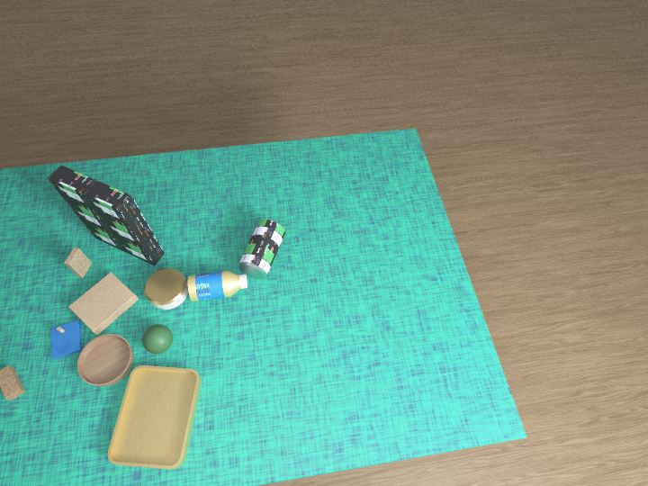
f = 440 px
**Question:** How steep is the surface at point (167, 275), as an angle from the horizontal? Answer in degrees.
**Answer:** 0

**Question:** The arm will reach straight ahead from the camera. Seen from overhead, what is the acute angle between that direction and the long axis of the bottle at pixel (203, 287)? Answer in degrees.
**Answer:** 78

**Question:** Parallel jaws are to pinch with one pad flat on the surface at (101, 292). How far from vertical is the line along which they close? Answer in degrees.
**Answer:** 0

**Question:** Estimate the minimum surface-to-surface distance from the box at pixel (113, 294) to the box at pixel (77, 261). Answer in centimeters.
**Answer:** 4.8

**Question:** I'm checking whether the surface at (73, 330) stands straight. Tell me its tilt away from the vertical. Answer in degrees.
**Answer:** 90

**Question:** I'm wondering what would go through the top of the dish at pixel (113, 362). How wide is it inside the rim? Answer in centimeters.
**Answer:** 9.5

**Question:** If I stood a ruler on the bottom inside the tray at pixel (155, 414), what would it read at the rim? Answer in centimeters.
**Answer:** 1.8

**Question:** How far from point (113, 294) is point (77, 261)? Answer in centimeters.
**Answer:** 10.7

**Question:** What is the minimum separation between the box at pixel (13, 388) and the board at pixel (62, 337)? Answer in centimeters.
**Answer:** 6.5

